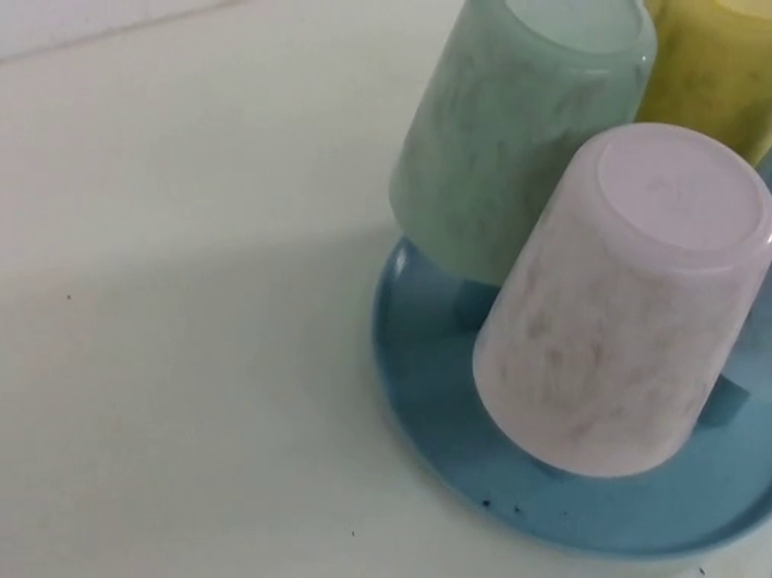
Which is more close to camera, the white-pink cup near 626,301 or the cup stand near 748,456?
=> white-pink cup
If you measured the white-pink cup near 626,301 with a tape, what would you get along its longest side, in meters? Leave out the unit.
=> 0.110
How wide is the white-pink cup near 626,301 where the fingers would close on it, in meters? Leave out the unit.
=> 0.067
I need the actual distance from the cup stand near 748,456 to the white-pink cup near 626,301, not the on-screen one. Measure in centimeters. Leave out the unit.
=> 18.6
